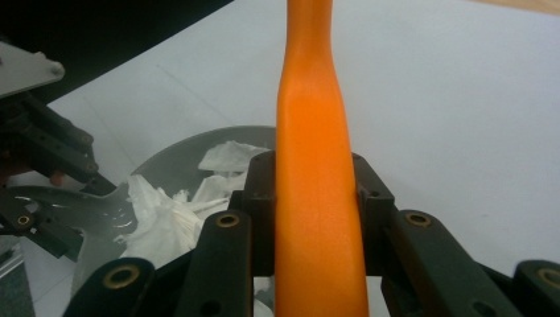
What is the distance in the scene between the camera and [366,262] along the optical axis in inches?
3.11

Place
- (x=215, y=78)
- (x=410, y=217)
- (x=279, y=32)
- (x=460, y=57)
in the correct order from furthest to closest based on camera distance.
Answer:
(x=279, y=32) → (x=215, y=78) → (x=460, y=57) → (x=410, y=217)

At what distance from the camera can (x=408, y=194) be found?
19.9 centimetres

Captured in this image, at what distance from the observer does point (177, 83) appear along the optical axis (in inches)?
13.20

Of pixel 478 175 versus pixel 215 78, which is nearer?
pixel 478 175

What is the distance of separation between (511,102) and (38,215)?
0.349 m

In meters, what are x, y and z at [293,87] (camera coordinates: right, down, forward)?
(0.005, -0.025, 0.101)

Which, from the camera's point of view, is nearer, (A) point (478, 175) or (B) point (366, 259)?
(B) point (366, 259)

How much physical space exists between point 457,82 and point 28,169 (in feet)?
1.161

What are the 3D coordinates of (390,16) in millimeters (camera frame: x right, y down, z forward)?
(132, -169, 340)

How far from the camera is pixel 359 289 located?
0.225ft

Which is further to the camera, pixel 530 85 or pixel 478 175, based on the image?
pixel 530 85

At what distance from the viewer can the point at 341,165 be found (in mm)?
85

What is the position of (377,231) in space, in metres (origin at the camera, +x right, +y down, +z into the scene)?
(0.026, 0.020, 0.077)

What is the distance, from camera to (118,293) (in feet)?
0.169

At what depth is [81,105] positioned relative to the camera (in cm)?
34.4

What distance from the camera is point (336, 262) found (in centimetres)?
7.0

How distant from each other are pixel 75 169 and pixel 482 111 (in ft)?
1.031

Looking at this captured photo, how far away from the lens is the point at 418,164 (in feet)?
0.697

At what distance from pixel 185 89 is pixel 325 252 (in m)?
0.298

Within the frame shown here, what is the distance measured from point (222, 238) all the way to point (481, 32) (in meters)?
0.349

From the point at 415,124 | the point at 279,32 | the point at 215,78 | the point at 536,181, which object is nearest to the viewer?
the point at 536,181

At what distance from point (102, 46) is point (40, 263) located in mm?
326
